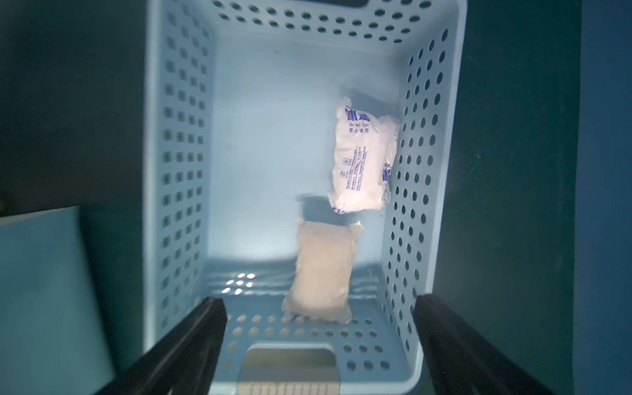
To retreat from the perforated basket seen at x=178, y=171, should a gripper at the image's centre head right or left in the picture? right
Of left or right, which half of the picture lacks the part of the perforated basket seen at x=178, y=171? right
